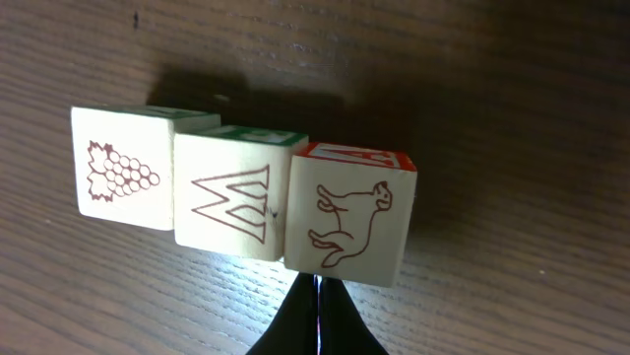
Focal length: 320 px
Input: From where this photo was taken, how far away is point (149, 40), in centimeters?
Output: Around 10.6 centimeters.
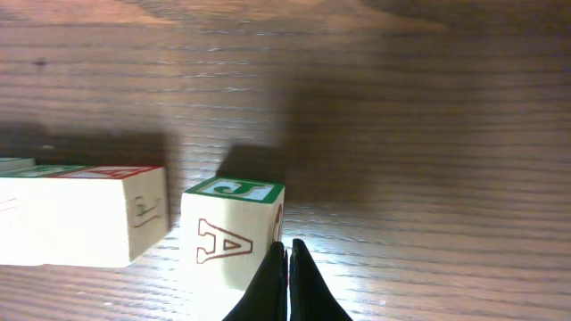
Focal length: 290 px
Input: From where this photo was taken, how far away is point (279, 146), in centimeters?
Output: Around 11.6 centimeters.
